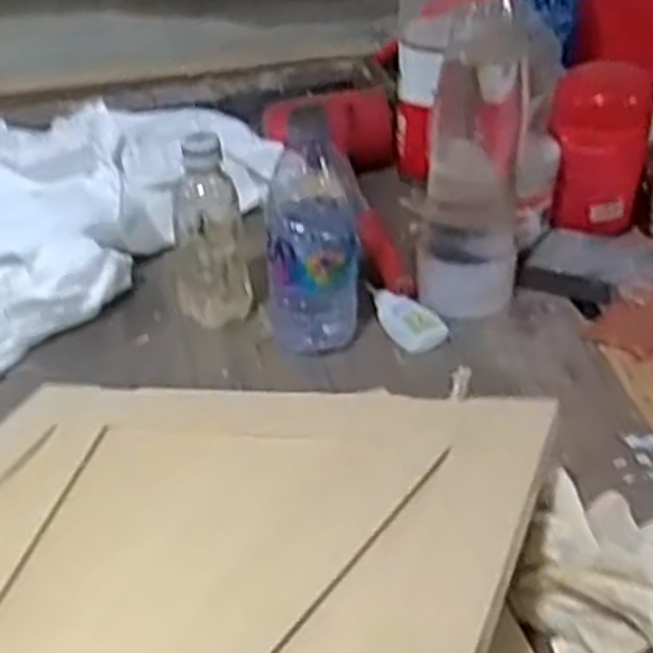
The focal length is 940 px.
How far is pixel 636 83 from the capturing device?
82.5cm

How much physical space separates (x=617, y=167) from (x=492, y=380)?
0.246 metres

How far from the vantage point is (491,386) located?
0.746 meters

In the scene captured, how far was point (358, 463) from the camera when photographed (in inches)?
21.12

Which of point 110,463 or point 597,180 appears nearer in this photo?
point 110,463

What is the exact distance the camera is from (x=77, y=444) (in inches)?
24.18

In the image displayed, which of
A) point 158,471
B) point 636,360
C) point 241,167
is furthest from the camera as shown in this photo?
point 241,167

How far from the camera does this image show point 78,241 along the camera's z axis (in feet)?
2.575

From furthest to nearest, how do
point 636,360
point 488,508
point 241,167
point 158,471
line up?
1. point 241,167
2. point 636,360
3. point 158,471
4. point 488,508

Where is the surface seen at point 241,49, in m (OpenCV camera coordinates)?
(-0.117, -0.372, 1.295)

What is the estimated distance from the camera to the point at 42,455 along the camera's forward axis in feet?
2.000

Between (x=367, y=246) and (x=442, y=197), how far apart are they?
0.113 m

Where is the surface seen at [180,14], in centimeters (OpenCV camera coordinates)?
(-19.6, -41.3, 127.3)

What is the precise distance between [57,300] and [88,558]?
13.09 inches

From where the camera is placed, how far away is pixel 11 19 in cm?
122.2

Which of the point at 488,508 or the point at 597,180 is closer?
the point at 488,508

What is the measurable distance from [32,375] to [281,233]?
0.781ft

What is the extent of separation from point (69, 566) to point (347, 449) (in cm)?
17.5

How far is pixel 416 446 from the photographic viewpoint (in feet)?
1.778

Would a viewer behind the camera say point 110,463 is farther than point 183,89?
No

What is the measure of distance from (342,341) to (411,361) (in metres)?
0.059

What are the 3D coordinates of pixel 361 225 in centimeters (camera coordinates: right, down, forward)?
(3.1, -9.0, 87.0)

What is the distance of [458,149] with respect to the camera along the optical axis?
71.7cm
